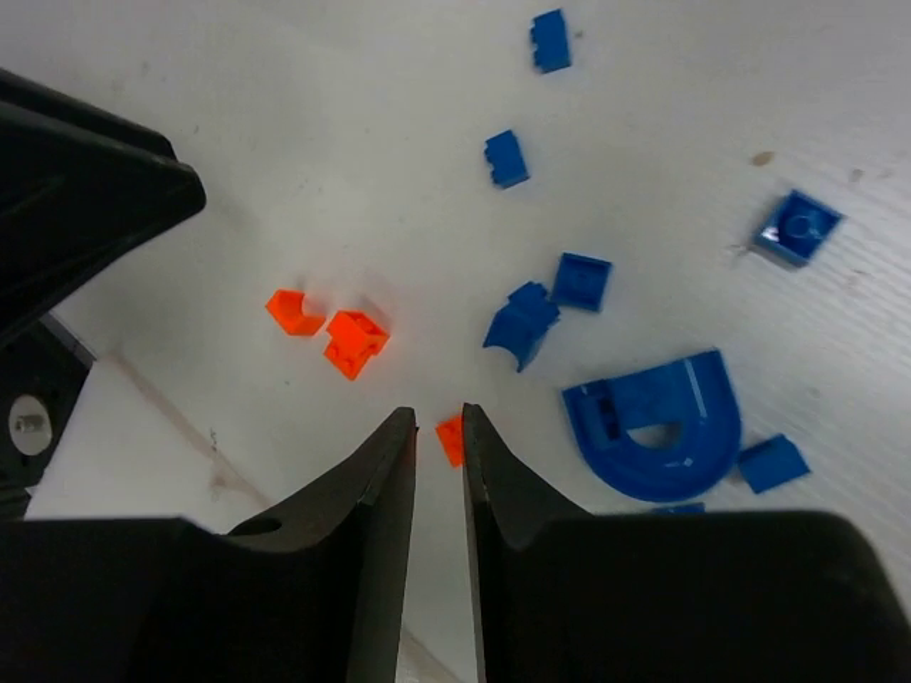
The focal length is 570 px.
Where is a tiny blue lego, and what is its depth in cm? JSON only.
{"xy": [799, 226], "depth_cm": 15.4}
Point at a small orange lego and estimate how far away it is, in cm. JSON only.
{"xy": [359, 340], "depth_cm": 20.1}
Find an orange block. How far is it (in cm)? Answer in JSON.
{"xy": [286, 305], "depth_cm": 21.4}
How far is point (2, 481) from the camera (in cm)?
27.1
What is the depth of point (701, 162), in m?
0.17
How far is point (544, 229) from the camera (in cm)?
18.7
